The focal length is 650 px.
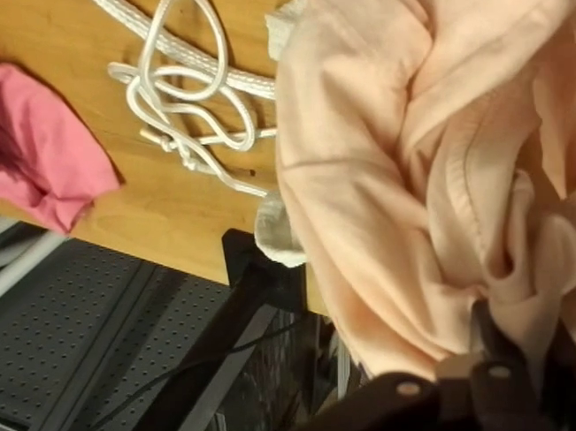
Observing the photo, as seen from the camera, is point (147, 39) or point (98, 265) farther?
point (98, 265)

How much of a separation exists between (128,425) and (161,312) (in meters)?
0.26

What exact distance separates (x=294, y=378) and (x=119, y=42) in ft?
5.19

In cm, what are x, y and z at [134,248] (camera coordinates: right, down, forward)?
(-14.7, 3.4, 66.8)

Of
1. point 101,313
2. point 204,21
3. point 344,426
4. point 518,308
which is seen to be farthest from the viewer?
point 101,313

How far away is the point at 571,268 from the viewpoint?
5.65 inches

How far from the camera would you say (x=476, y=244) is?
6.17 inches

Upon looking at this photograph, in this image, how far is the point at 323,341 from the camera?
2.00 m

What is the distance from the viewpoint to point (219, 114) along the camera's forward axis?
1.638 ft

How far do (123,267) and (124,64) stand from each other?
0.85 m

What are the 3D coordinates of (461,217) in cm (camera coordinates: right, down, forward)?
(4.3, 0.0, 15.8)

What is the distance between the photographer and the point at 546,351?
134 mm

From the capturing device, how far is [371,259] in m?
0.17

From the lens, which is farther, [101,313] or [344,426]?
[101,313]

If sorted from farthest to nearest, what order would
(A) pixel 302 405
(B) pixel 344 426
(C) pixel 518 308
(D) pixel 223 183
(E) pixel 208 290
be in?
(A) pixel 302 405 > (E) pixel 208 290 > (D) pixel 223 183 > (C) pixel 518 308 > (B) pixel 344 426

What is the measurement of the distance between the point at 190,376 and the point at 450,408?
403 millimetres

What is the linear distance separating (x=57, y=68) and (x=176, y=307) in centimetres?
87.1

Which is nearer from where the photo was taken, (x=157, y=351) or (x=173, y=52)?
(x=173, y=52)

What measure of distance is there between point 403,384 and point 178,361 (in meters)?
1.20

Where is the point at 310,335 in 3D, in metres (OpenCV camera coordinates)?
(0.068, 0.361, 1.950)

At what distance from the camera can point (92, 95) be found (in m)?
0.55

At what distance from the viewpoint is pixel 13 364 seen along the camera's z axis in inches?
47.77

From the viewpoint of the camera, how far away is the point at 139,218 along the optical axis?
2.071 feet
